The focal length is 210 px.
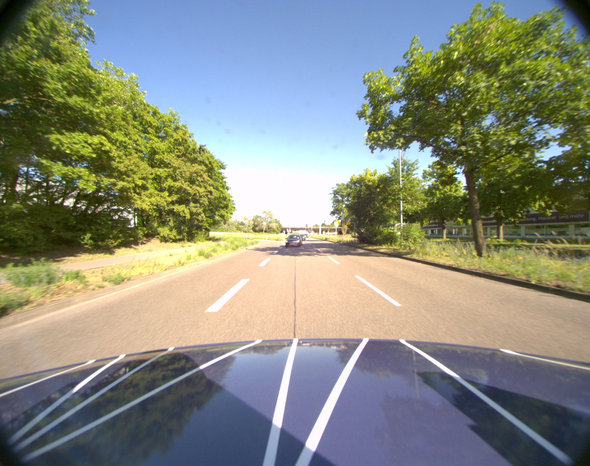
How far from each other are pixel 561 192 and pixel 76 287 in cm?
3704

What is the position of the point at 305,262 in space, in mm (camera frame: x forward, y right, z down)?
(11638, 548, 1516)

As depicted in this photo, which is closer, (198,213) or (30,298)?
(30,298)

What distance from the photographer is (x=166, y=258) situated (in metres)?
11.2

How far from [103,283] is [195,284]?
8.04 ft

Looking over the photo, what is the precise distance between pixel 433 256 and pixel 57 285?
46.2ft

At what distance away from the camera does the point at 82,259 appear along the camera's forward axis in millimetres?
9672

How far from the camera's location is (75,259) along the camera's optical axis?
9.61 metres

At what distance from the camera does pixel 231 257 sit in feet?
49.8

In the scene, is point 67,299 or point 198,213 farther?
point 198,213

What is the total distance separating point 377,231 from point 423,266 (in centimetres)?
1108

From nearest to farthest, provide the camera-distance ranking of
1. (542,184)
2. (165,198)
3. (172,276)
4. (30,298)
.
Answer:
(30,298) < (172,276) < (165,198) < (542,184)

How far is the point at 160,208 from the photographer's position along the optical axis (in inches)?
722

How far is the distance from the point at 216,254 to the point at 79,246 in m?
6.79

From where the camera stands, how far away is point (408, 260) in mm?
10821

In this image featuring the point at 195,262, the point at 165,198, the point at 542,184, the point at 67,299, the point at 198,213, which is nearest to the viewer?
the point at 67,299

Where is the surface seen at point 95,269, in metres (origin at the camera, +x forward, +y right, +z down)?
(7.86, -7.63, 1.30)

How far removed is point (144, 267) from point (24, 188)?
301 inches

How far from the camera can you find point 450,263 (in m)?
8.64

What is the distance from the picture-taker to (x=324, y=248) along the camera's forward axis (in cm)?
2071

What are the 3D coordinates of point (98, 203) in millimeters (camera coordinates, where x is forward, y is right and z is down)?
(12811, -12192, -1957)

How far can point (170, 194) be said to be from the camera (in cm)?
1704

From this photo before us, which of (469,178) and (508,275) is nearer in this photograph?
(508,275)
